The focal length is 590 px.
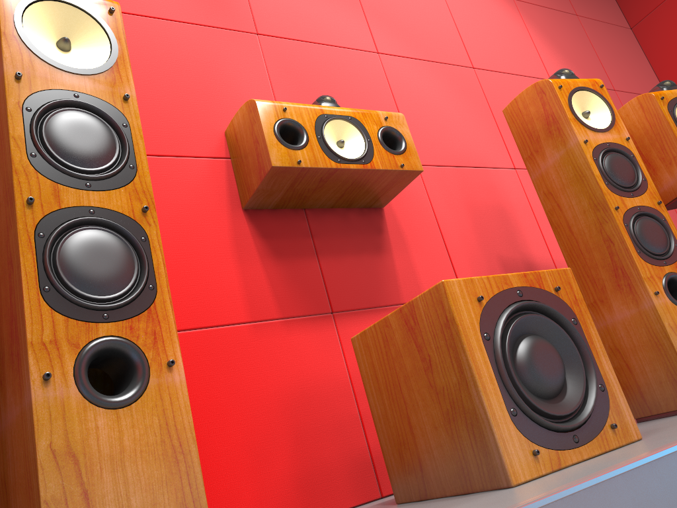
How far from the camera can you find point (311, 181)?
1607 millimetres

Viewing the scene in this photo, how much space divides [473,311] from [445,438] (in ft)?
0.78

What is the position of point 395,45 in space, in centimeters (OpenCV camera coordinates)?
(22, -82, 231)

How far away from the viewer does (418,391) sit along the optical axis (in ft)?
3.70

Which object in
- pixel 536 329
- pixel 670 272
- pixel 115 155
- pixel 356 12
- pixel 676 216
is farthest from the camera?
pixel 676 216

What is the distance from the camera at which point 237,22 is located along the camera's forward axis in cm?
196

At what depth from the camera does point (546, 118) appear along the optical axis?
1.78 m

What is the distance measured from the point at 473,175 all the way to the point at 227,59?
3.20 feet

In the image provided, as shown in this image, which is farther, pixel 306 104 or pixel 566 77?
pixel 566 77

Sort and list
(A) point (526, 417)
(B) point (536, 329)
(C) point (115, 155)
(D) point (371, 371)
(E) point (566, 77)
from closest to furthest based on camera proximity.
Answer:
(C) point (115, 155)
(A) point (526, 417)
(B) point (536, 329)
(D) point (371, 371)
(E) point (566, 77)

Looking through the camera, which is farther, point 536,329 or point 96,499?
point 536,329

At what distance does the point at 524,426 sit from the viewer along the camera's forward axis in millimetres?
997

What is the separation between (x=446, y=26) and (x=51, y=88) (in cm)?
200

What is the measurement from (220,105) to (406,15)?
106 centimetres

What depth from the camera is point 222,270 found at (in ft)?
5.07

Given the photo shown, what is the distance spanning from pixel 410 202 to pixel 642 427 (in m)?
0.96

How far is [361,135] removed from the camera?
5.49 ft

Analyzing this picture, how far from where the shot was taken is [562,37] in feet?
9.86

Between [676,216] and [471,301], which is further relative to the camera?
[676,216]

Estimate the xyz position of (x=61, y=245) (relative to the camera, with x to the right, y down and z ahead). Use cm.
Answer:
(-39, -1, 82)

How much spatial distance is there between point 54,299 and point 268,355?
78 centimetres

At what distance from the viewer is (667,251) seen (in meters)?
1.60

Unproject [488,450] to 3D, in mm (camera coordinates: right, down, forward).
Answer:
(250, 327, 977)
